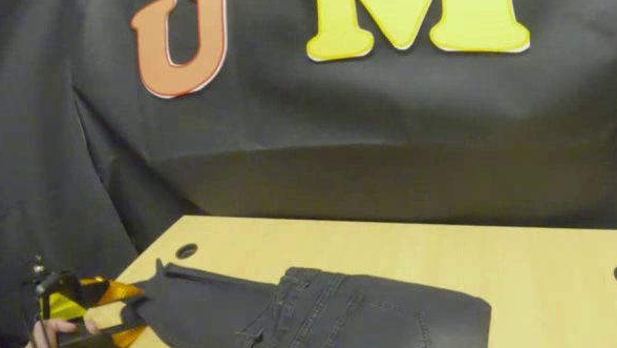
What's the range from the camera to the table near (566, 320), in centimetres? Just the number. 28.8
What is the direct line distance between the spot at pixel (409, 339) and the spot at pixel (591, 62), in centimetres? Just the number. 50.3
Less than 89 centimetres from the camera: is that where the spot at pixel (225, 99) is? Yep.
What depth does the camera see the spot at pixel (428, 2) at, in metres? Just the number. 0.409
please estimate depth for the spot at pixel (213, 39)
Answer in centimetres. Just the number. 57.5
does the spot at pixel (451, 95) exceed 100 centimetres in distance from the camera Nope.
